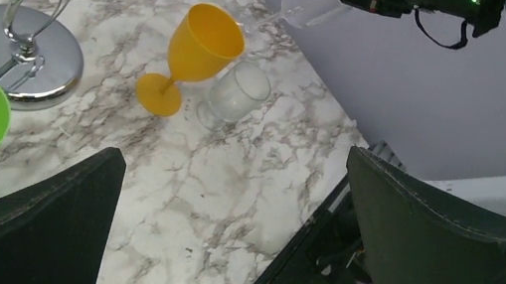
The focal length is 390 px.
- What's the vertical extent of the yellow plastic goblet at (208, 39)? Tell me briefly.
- It's 16.5 centimeters tall.
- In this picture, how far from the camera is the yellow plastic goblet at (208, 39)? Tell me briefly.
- Approximately 52.8 centimeters.
